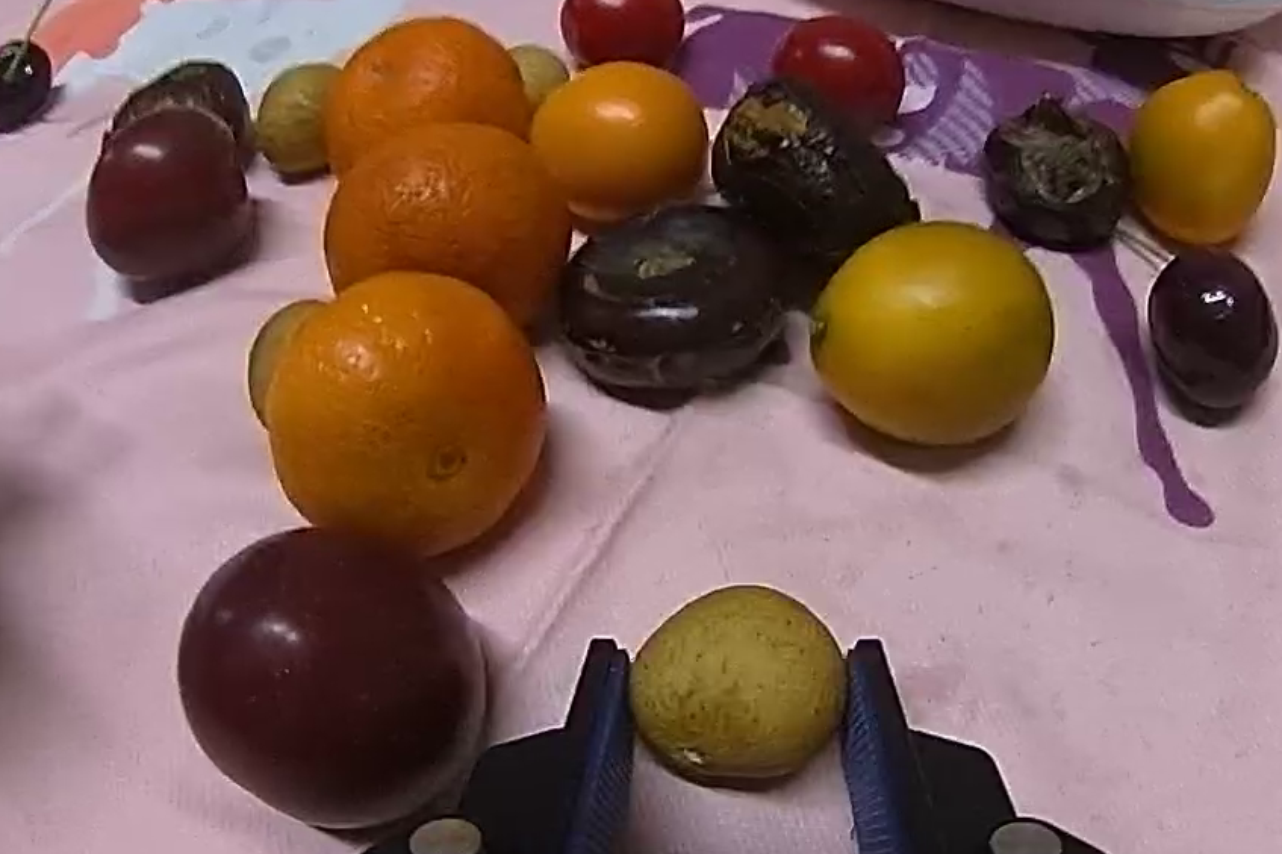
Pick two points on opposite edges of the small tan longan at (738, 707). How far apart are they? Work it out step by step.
True span ≈ 2.7 cm
Edges: (738, 585), (738, 788)
Apparent span = 788 − 585 = 203 px
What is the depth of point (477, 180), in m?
0.147
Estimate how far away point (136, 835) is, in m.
0.109
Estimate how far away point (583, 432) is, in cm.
16.0
